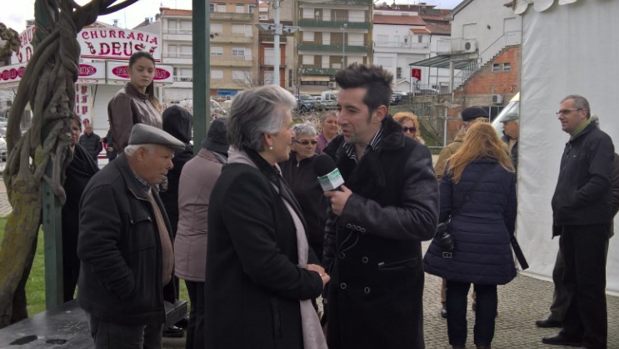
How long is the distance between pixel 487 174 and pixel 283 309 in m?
3.37

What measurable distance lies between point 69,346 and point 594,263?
391cm

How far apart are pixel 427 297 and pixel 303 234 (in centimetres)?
526

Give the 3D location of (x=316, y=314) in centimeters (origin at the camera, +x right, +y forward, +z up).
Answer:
(3, 298, -57)

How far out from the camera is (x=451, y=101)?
5411cm

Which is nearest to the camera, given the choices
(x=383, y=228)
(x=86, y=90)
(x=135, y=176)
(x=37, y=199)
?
(x=383, y=228)

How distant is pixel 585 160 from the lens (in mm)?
5729

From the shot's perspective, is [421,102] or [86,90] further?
[421,102]

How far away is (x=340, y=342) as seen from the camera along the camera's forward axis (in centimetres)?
323

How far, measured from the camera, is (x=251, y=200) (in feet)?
9.07

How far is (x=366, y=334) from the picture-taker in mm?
3159

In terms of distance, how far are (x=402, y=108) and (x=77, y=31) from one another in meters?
48.6

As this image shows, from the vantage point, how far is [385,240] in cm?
318

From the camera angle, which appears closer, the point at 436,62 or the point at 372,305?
the point at 372,305

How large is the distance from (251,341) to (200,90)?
3901 millimetres

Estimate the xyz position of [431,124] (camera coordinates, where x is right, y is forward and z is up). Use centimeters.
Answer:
(825, 4914, 333)

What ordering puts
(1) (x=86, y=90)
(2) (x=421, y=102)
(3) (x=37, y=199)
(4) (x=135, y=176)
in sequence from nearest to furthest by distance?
(4) (x=135, y=176)
(3) (x=37, y=199)
(1) (x=86, y=90)
(2) (x=421, y=102)

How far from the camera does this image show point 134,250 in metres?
3.63

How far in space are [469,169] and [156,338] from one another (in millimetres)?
2958

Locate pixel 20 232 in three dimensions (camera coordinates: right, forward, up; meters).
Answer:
(-2.05, 5.36, -0.41)

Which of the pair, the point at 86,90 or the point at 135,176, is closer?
the point at 135,176

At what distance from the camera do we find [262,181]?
2.80 meters

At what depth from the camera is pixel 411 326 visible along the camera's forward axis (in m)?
3.19
